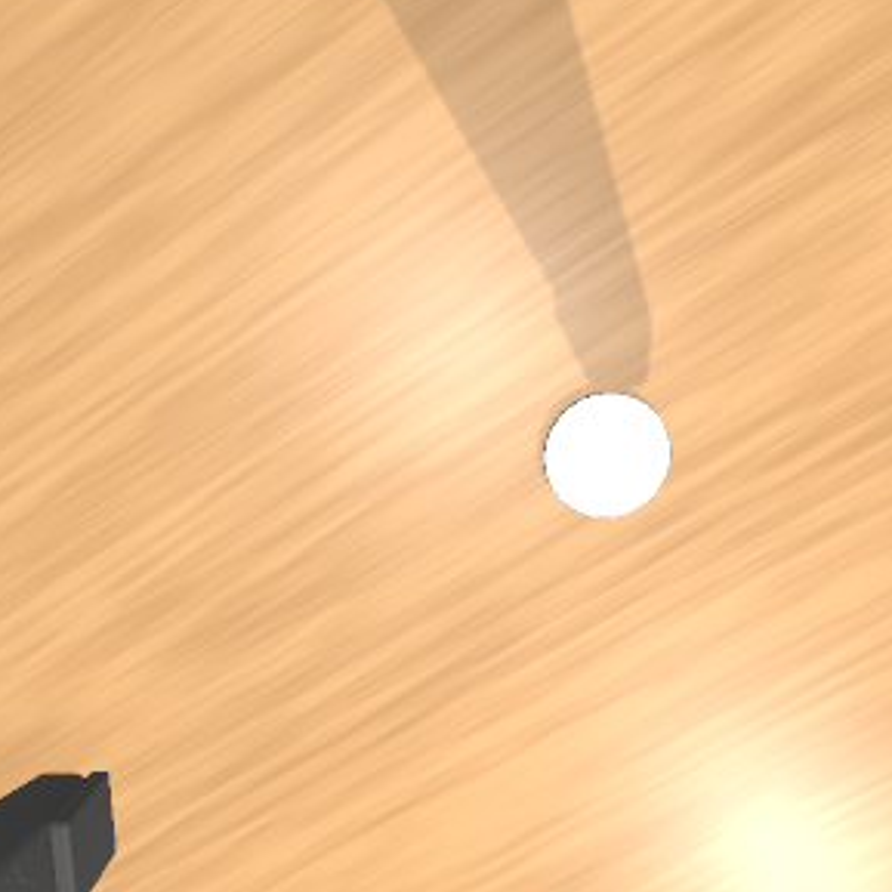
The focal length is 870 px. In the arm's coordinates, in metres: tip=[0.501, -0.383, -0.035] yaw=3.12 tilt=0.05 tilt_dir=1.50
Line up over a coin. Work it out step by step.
Coin: pixel (606, 455)
Going straight down, the gripper lands at: (486, 636)
Error right in the picture ≈ 0.022 m
Error up in the picture ≈ 0.036 m
Picture right, in the arm's axes = (cos(yaw), sin(yaw)) = (cos(3.12), sin(3.12)) = (-1.000, 0.022)
Picture up, in the arm's axes = (-sin(yaw), cos(yaw)) = (-0.022, -1.000)
Move = error right · picture right + error up · picture up = 0.022 · (-1.000, 0.022) + 0.036 · (-0.022, -1.000) = (-0.023, -0.036) m
Goal = tip + move = (0.501, -0.383) + (-0.023, -0.036) = (0.478, -0.419) m
Length of the move = √((-0.023)² + (-0.036)²) = 0.043 m
Lined up before moving (within 0.02 m)? 0.043 ≥ 0.02, so no
